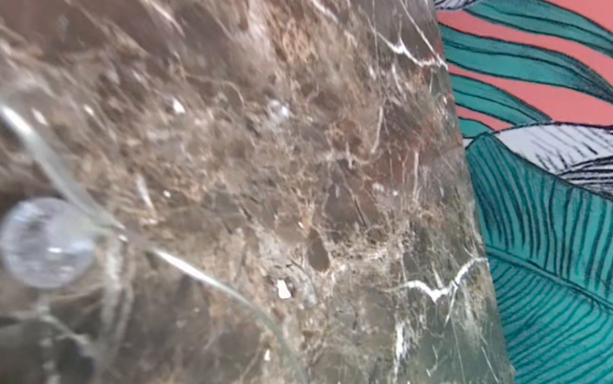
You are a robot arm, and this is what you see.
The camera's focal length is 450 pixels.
1. Is pixel (309, 137) farther from the camera than pixel (213, 9), or is it the other way around?
pixel (309, 137)
2. So which is further, pixel (70, 205) or pixel (332, 85)?
pixel (332, 85)
3. Depth of pixel (485, 101) from the viewer?
roughly 51.5 cm
4. If I'm looking through this camera, how far away is pixel (324, 112)?
roughly 22.1 cm
5. What depth does the camera see pixel (449, 306) at?
roughly 30.3 cm
6. Q: distance between pixel (213, 9) and pixel (485, 101)?
roughly 41.3 cm
